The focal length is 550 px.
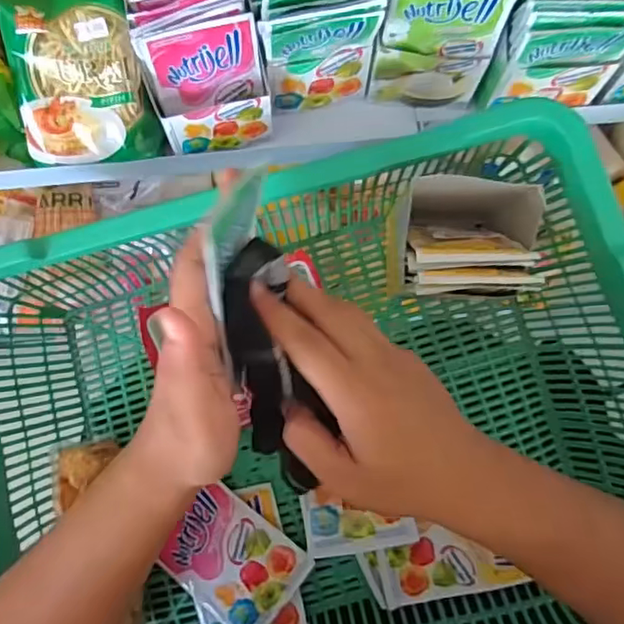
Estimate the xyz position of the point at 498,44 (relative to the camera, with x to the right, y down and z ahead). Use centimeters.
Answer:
(13.2, -19.4, 38.6)

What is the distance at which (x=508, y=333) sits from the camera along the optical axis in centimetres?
46.0

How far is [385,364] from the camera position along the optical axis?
303 millimetres

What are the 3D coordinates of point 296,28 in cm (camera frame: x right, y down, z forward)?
(-1.1, -18.6, 34.0)

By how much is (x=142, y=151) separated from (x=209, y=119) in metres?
0.061

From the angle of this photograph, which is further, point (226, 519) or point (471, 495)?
point (226, 519)

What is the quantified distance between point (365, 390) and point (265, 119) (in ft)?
0.751

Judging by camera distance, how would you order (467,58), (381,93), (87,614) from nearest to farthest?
1. (87,614)
2. (467,58)
3. (381,93)

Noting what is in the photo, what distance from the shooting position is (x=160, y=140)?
410 millimetres

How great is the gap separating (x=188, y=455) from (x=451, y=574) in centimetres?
25.0

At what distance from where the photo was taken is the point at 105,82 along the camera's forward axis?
1.211 ft

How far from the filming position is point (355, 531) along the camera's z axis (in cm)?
41.2

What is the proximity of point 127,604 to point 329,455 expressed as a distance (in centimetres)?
13.7

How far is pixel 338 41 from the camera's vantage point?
37.0 centimetres

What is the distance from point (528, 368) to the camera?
469 mm

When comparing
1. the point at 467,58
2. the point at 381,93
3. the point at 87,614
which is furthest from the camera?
the point at 381,93

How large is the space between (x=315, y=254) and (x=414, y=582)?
25.4 centimetres

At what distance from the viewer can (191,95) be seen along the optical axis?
15.22 inches

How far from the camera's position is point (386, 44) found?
386 millimetres

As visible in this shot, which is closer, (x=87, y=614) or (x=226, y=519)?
(x=87, y=614)

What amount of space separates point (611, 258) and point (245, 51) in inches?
10.87

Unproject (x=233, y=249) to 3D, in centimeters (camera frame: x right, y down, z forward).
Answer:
(-4.3, -3.6, 29.2)
